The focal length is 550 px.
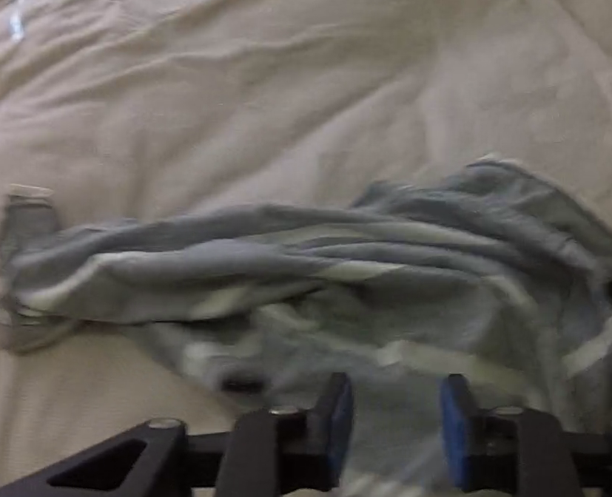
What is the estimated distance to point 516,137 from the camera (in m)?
0.386

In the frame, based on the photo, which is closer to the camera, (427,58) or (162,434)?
(162,434)

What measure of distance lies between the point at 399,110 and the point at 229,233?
181 mm

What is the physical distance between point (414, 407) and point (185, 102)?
0.321 m

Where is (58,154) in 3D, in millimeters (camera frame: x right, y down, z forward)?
(-205, -75, 415)

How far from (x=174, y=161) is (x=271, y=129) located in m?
0.079

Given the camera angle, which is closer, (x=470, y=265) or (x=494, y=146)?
(x=470, y=265)

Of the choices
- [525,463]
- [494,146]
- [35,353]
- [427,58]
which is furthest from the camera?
[427,58]

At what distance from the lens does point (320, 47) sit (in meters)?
0.470

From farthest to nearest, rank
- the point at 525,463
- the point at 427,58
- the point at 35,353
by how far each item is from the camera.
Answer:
the point at 427,58, the point at 35,353, the point at 525,463

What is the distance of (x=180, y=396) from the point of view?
29.7 centimetres

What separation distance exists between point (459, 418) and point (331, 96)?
1.216 ft

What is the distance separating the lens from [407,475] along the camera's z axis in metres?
0.240

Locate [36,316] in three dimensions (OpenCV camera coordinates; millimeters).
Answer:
(-178, 43, 329)

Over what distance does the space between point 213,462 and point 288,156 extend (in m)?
0.327

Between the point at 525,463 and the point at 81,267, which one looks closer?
the point at 525,463

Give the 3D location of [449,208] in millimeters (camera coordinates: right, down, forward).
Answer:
(81, -23, 304)

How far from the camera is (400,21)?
48.1 cm

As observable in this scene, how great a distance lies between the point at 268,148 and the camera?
41.1 cm

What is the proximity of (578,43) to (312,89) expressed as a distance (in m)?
0.251

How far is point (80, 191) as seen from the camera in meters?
0.392

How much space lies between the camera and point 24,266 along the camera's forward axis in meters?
0.341

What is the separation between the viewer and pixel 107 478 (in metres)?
0.083
